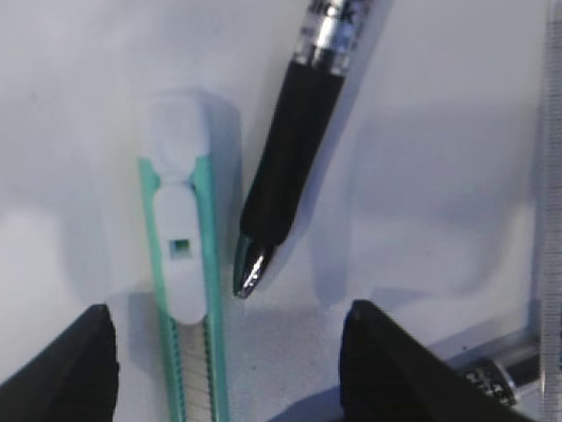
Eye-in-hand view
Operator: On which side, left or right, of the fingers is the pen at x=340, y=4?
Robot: The answer is right.
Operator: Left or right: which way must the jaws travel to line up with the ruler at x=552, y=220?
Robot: The ruler at x=552, y=220? right.
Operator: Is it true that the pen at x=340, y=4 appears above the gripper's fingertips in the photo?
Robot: Yes.
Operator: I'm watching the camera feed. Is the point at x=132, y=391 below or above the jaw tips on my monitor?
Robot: In the image, the point at x=132, y=391 is below the jaw tips.
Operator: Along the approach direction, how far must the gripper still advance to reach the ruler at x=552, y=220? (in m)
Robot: Something like 0.011 metres.
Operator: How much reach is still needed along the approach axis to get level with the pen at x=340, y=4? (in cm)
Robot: 0.7 centimetres more.
